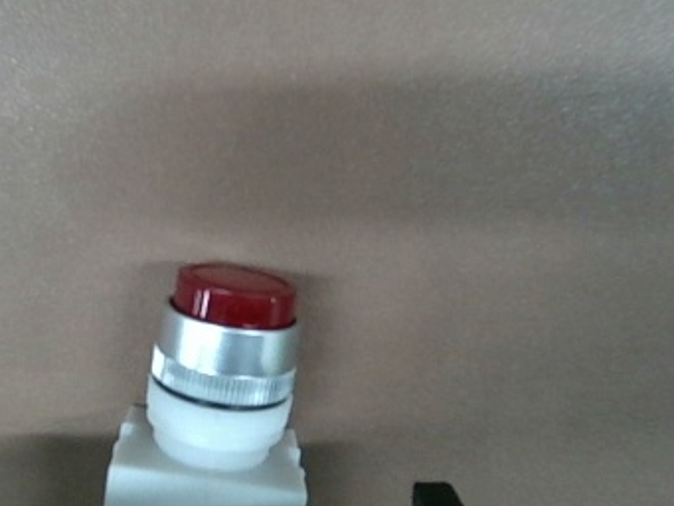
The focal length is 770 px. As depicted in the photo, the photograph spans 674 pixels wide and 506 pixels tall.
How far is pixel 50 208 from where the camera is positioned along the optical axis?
152 millimetres

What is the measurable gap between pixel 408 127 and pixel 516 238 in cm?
3.3

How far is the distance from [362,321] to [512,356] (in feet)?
0.110

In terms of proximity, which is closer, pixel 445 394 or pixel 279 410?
pixel 279 410

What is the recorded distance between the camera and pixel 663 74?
6.46 inches

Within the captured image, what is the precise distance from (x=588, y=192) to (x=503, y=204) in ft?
0.059

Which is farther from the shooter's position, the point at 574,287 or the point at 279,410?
the point at 574,287

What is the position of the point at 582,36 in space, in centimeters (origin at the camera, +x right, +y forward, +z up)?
(4.9, 16.0, 4.4)

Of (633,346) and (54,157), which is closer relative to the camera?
(54,157)

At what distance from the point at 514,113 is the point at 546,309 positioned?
4.2cm

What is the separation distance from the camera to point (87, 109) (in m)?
0.149

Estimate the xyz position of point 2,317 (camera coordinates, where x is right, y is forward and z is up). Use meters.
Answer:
(-0.070, 0.155, -0.014)

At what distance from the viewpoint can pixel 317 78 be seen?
15.4 cm

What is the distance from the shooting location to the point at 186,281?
142 millimetres

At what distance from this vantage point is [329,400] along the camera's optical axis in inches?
6.62

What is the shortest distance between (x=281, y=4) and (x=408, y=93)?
31 mm

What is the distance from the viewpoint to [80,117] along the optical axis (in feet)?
0.489

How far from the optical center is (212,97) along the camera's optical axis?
15.2cm

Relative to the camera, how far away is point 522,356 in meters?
0.172

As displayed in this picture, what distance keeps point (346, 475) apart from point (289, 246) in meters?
0.053

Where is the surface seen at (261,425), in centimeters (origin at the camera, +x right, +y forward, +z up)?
(-1.4, 14.0, -3.1)
